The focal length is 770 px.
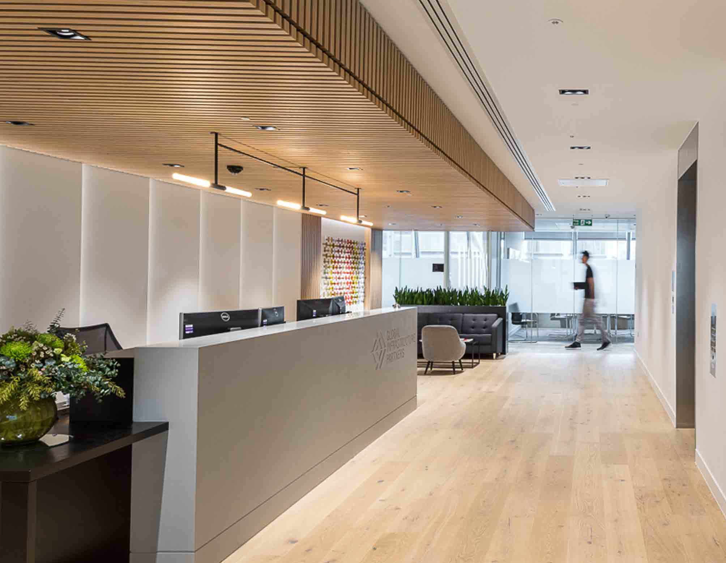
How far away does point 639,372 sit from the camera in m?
11.3

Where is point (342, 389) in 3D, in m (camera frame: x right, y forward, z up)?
(-0.15, 5.74, -0.80)

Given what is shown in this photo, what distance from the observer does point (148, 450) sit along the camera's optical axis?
361 centimetres

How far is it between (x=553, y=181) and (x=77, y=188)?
5.94 meters

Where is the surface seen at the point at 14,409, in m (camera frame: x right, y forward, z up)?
(-1.32, 2.94, -0.49)

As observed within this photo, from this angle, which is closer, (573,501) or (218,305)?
(573,501)

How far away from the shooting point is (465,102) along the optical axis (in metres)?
5.93

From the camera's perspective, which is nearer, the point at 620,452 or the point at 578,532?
the point at 578,532

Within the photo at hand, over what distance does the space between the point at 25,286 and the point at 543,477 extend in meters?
4.28

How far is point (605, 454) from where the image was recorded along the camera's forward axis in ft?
20.0

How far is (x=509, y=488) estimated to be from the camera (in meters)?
5.14

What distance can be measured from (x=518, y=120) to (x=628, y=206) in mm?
7847

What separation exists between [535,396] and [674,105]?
14.5 feet

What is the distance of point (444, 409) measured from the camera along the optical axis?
322 inches

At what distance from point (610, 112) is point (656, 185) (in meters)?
4.28

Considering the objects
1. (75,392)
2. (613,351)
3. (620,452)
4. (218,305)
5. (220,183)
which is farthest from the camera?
(613,351)

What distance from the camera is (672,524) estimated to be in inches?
172

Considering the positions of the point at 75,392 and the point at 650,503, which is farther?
the point at 650,503

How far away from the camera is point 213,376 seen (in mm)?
3756

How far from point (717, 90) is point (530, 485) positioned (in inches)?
114

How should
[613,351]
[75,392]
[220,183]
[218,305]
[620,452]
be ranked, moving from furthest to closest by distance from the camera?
[613,351] → [218,305] → [220,183] → [620,452] → [75,392]

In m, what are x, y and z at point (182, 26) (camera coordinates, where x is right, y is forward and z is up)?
(-0.69, 2.96, 0.97)

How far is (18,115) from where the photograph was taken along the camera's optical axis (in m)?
4.71
